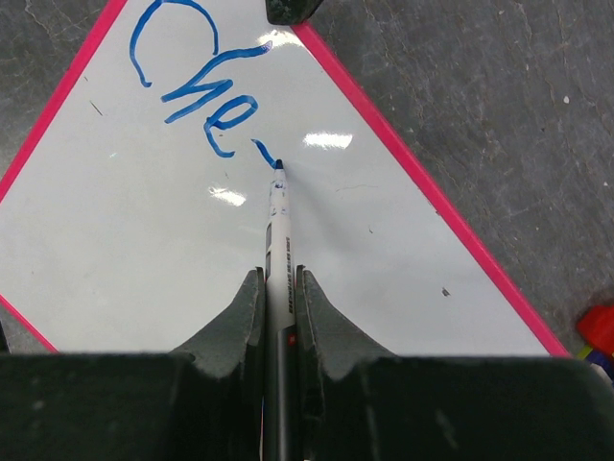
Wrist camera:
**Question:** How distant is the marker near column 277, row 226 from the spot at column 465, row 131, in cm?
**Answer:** about 31cm

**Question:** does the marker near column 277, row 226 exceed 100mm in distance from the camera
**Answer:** yes

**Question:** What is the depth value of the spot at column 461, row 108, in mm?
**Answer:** about 402mm

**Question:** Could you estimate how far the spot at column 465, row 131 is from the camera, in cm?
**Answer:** about 40cm

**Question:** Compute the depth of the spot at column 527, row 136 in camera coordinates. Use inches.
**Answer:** about 17in

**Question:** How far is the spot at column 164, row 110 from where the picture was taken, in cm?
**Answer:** about 18cm

